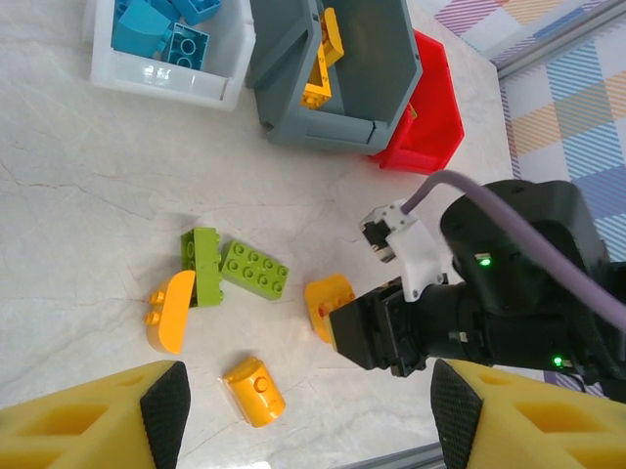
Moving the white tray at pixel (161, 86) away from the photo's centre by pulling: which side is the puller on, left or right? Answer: Left.
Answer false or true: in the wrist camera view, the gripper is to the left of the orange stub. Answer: False.
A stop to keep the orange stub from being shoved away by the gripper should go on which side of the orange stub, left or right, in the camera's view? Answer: Left.
